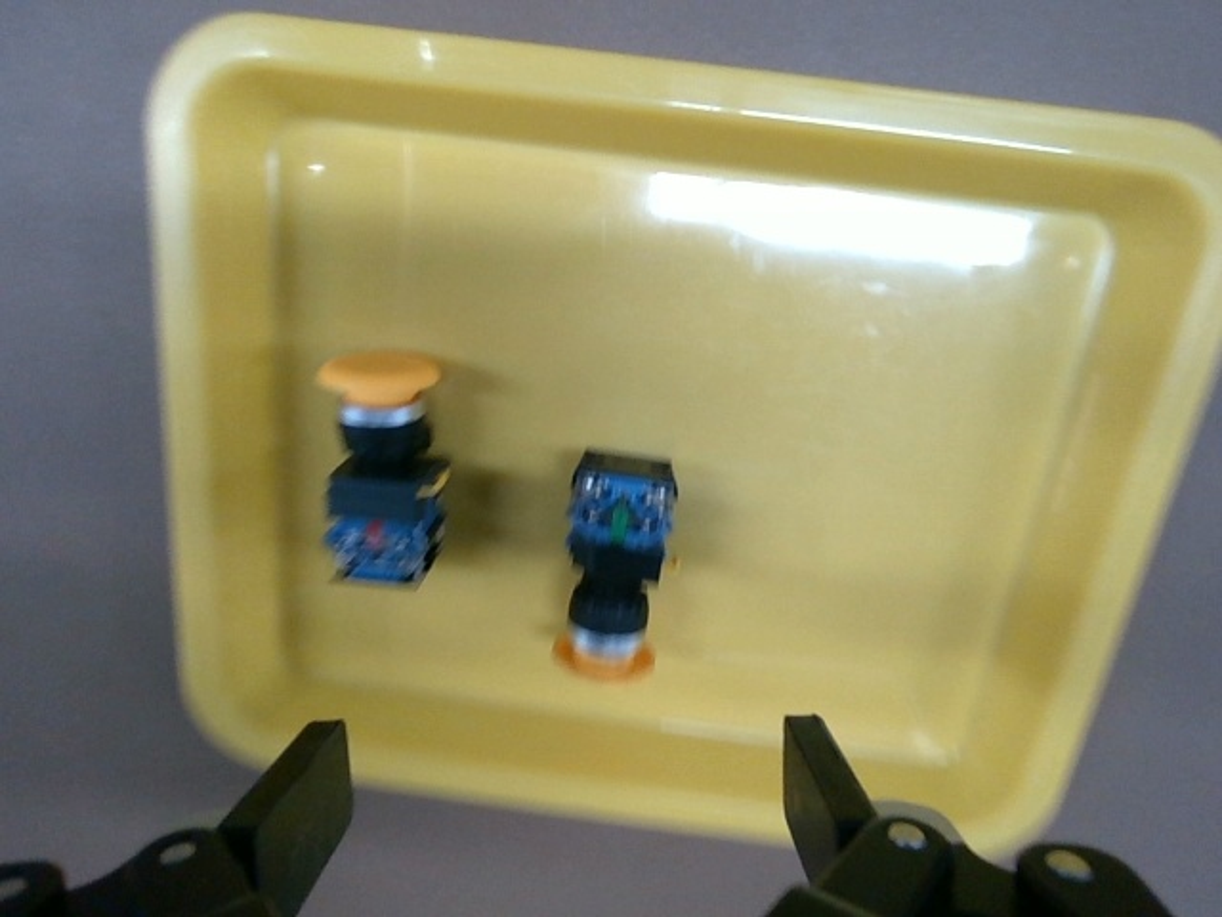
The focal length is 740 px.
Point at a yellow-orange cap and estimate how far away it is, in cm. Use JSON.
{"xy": [371, 377], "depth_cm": 24.1}
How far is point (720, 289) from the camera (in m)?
0.253
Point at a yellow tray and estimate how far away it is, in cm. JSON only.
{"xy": [909, 325], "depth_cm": 25.2}
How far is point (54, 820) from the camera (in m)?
0.339
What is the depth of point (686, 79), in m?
0.209
